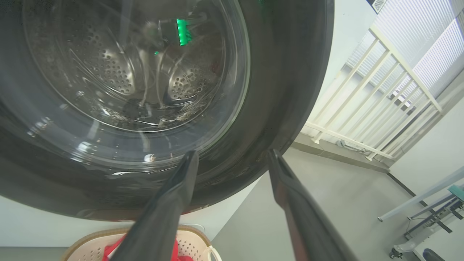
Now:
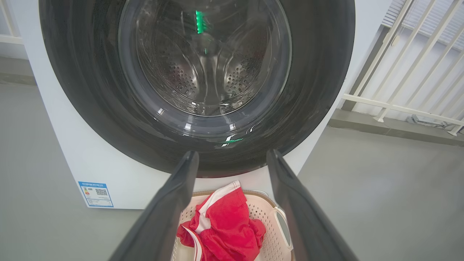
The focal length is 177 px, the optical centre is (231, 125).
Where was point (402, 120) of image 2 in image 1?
[333, 142]
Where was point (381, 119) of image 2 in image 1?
[317, 141]
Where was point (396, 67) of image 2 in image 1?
[334, 97]
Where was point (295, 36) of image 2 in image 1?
[254, 60]
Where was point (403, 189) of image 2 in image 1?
[330, 210]
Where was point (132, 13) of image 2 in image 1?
out of view
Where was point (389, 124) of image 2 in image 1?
[323, 146]
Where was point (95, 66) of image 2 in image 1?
out of view
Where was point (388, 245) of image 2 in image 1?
out of view
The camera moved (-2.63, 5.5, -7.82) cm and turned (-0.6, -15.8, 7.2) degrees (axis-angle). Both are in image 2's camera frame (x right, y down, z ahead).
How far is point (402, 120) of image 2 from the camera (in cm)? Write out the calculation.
Match in image 1: (333, 142)
Lens distortion: too large to triangulate
Estimated depth ≈ 155.2 cm
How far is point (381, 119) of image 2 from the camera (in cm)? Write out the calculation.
Match in image 1: (317, 141)
Lens distortion: too large to triangulate
Estimated depth ≈ 147.9 cm
